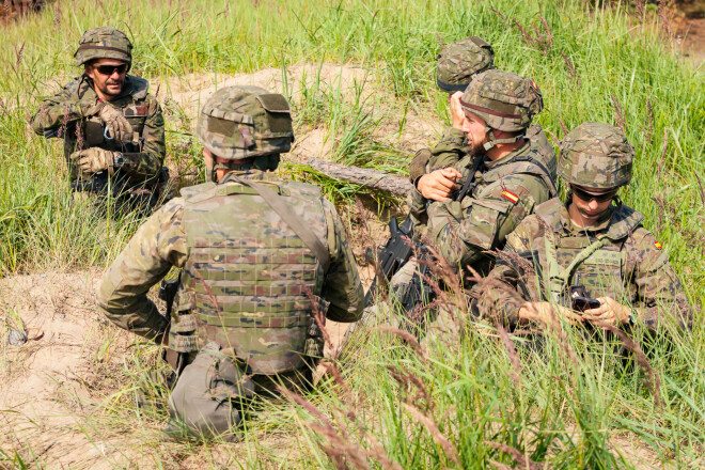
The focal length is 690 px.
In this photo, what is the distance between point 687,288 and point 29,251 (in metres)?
3.79

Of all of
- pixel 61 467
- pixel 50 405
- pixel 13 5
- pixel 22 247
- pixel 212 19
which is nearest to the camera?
pixel 61 467

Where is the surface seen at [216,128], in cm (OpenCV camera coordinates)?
(-56, -43, 283)

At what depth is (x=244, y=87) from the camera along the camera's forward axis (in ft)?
9.67

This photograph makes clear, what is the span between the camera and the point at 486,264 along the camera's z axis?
3680 millimetres

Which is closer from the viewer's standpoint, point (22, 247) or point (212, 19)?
point (22, 247)

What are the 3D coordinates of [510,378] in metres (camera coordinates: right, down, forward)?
(0.52, 0.48, 2.29)

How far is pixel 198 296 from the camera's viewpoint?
2812 mm

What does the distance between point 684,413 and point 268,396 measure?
1.67 m

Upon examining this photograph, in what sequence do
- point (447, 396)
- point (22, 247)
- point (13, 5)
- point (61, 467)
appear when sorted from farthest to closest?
point (13, 5) > point (22, 247) > point (61, 467) > point (447, 396)

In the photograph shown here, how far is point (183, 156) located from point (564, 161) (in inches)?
142

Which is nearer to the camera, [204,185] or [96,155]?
[204,185]

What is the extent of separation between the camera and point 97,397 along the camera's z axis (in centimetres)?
338

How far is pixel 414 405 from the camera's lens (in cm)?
199

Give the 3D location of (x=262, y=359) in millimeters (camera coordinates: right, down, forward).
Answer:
(-372, 514, 2857)

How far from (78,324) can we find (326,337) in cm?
234

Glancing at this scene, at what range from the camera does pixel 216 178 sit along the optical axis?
298cm

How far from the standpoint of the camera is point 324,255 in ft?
9.31

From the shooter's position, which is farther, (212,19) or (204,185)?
(212,19)

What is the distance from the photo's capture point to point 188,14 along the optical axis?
729 cm

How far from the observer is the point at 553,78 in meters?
5.38

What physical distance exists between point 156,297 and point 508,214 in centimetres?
223

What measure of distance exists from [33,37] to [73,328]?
15.1ft
